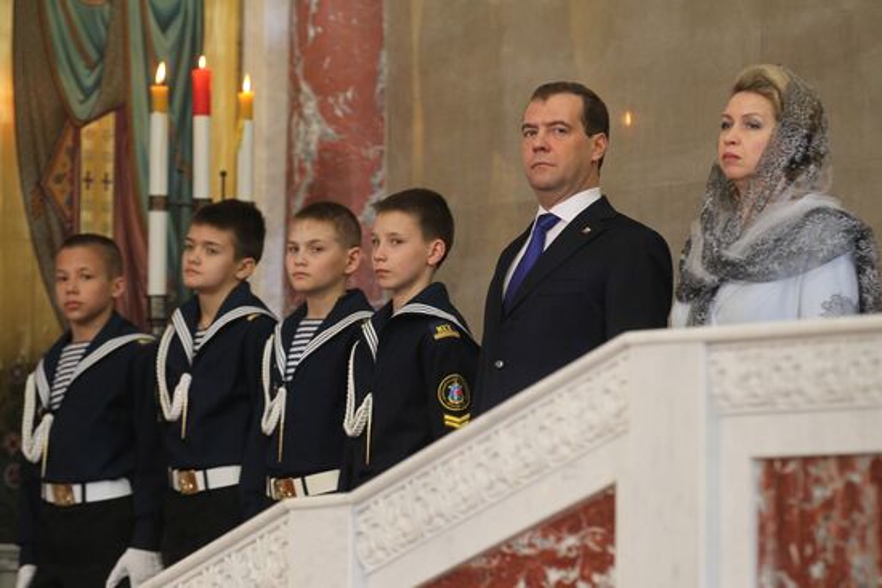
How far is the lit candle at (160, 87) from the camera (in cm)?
1310.4
